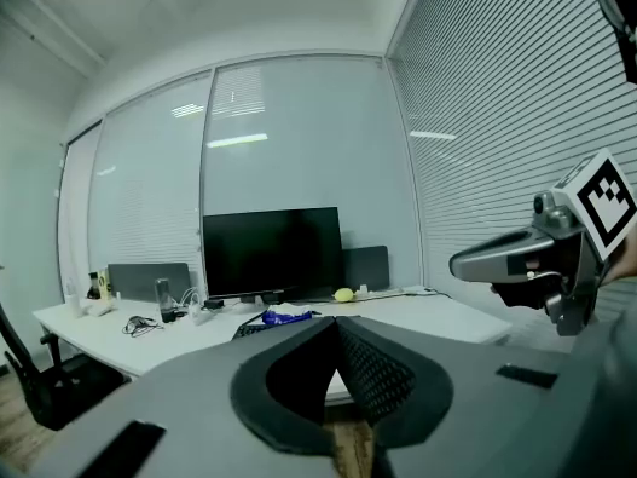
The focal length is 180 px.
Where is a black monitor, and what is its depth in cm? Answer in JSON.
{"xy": [272, 252], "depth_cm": 76.5}
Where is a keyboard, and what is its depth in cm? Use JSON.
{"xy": [254, 327], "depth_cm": 56.1}
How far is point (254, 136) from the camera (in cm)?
98.9
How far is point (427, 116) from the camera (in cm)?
86.3
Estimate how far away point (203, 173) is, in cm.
94.6
